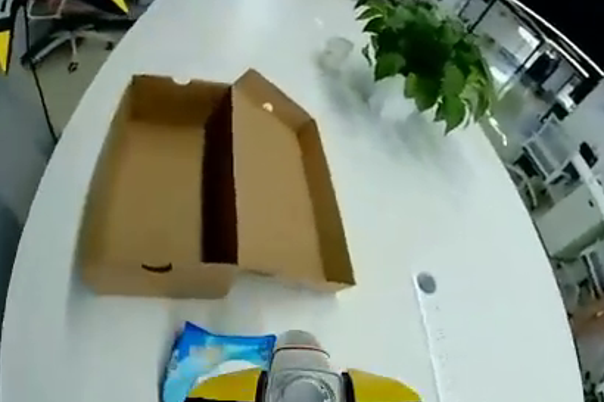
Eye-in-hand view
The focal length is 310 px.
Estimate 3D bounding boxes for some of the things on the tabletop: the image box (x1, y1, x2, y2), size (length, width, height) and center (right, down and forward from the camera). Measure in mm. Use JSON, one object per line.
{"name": "brown cardboard box", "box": [80, 71, 355, 297], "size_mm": [320, 307, 90], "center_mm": [-100, -33, 387]}

